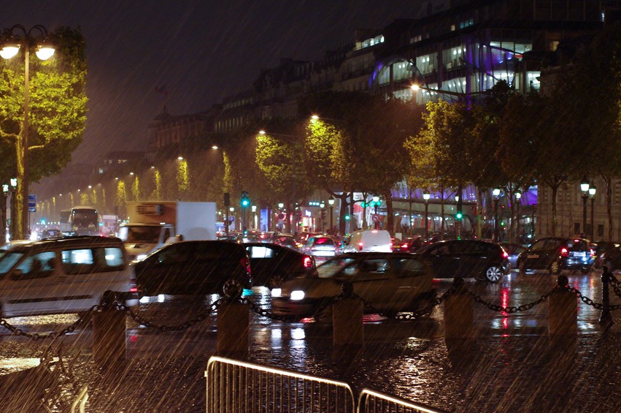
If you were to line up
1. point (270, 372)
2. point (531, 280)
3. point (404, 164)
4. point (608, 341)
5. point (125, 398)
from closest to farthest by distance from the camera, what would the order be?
point (270, 372)
point (125, 398)
point (608, 341)
point (531, 280)
point (404, 164)

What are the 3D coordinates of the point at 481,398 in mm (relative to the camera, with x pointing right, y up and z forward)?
(1940, -2172, 11533)

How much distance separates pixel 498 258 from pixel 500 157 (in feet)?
89.6

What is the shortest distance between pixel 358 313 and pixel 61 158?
41887 mm

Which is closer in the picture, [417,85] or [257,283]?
[257,283]

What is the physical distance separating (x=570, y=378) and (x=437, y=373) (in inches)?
67.5

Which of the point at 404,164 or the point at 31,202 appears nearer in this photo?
the point at 31,202

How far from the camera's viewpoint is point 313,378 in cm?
568

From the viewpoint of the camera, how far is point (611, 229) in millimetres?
56818

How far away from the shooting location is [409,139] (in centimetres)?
7399

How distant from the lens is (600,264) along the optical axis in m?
47.8

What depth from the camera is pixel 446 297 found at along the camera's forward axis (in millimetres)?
18271

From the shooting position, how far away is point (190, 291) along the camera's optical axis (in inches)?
1017

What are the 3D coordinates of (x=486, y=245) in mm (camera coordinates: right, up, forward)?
(6246, -1374, 36050)

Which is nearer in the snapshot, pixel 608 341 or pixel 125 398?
pixel 125 398

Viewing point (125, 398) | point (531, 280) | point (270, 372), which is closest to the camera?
point (270, 372)

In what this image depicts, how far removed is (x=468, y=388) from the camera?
12.3 metres

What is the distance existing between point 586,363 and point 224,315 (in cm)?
554

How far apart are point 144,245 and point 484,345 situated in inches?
820

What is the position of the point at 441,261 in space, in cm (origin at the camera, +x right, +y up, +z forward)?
(455, -191, 3535)

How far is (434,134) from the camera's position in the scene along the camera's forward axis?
2697 inches

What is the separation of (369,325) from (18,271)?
23.9ft

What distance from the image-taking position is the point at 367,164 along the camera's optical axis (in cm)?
7516
